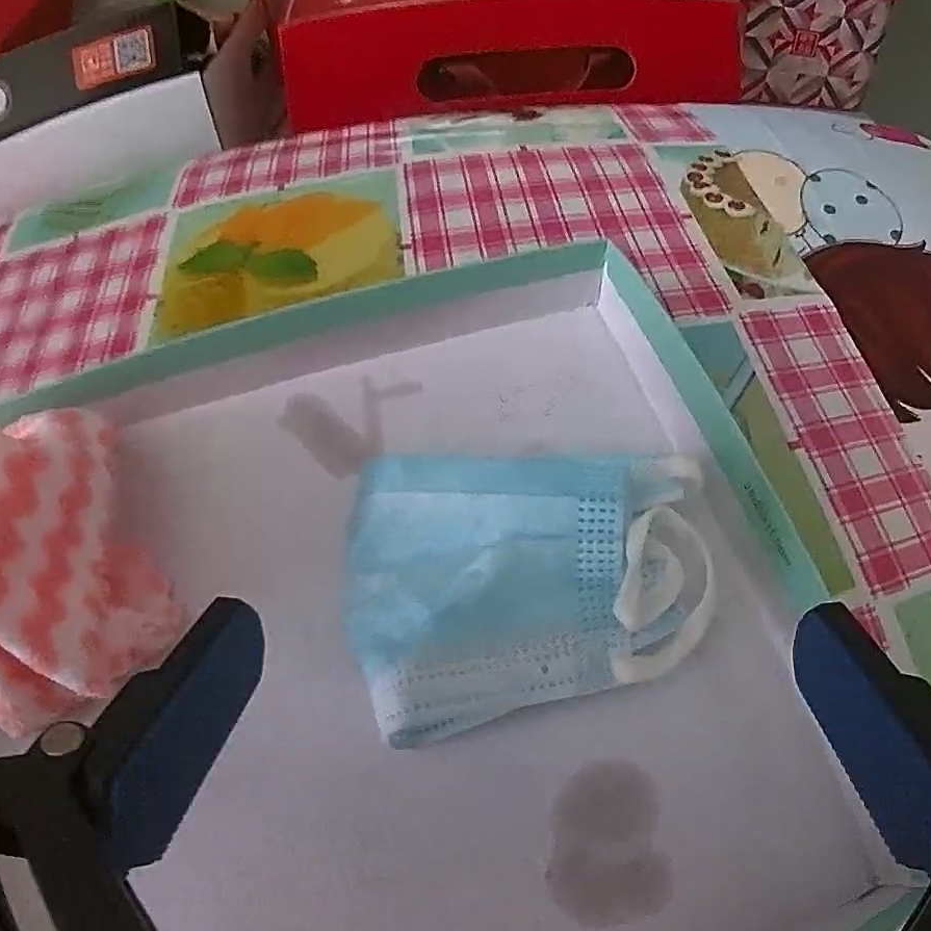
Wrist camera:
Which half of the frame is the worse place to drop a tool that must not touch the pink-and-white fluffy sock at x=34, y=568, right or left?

Left

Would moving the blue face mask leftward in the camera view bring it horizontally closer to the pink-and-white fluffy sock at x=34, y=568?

Yes

